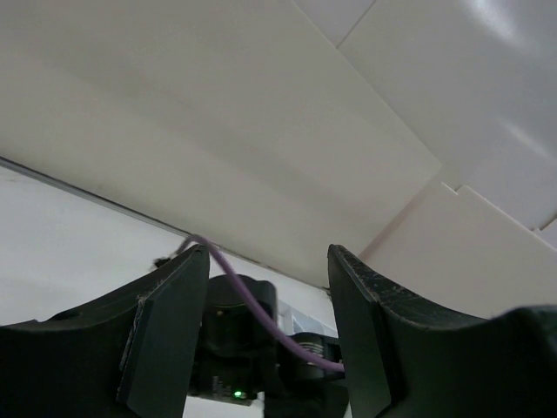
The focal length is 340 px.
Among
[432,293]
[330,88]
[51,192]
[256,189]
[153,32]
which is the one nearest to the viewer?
[153,32]

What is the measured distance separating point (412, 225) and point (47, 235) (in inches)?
37.41

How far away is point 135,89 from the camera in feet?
2.12

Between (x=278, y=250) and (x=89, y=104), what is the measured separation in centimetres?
60.7

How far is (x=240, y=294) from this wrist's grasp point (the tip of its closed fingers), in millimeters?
152

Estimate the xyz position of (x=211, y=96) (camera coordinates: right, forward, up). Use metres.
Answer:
(-0.142, 0.698, 0.242)

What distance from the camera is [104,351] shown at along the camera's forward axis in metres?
0.06

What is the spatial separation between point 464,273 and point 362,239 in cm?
31.8

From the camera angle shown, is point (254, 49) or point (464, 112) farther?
point (464, 112)

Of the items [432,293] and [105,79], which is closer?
[105,79]

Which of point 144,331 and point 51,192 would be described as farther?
point 51,192

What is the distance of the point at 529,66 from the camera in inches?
35.12

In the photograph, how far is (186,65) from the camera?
0.65m

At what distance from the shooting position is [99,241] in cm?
63.1

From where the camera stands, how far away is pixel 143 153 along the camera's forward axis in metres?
0.72

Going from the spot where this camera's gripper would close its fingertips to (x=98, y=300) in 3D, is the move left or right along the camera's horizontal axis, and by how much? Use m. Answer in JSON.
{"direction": "left", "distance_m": 0.040}

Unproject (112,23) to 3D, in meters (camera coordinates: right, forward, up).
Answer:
(-0.287, 0.575, 0.324)

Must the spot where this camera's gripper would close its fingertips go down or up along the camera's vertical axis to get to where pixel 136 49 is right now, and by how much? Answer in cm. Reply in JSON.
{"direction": "up", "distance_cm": 31.2}

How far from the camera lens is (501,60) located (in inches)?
33.79

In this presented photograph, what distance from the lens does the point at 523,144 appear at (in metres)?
1.04

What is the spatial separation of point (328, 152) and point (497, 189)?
652mm

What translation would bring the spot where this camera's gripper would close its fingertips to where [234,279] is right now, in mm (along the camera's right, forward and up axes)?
(-36, 156, -43)

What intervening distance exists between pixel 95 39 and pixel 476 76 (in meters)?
0.87

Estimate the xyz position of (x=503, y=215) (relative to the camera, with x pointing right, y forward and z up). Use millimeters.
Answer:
(578, 876, -4)

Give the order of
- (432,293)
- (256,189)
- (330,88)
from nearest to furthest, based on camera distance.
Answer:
(330,88)
(256,189)
(432,293)

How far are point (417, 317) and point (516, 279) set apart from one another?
3.015ft

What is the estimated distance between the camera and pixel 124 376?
0.07 m
